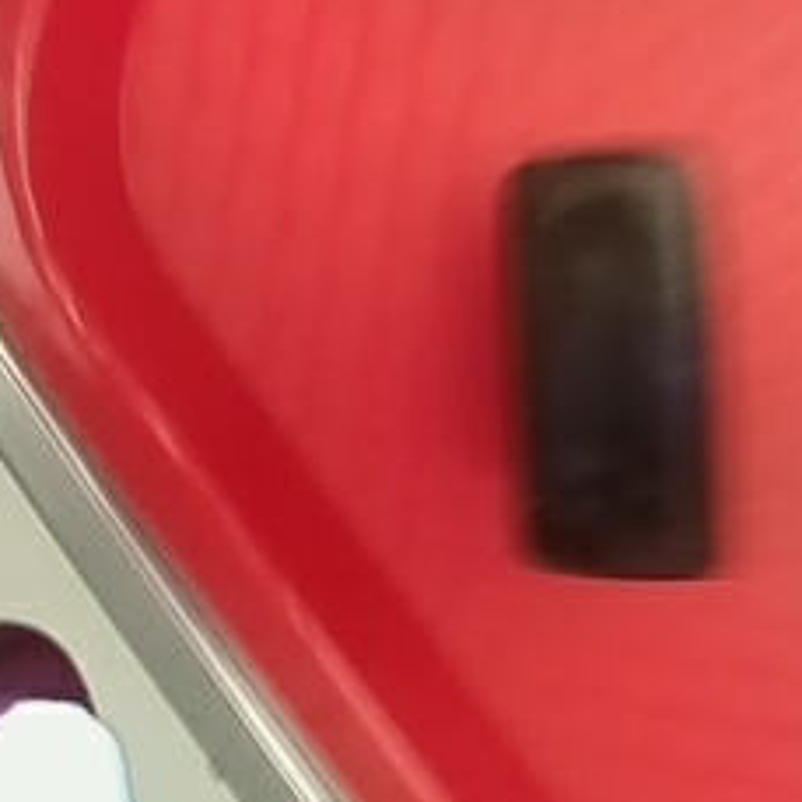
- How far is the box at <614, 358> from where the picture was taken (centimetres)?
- 16.6 centimetres.
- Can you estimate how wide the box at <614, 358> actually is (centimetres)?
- 2.8 centimetres.
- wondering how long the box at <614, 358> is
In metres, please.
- 0.062 metres.
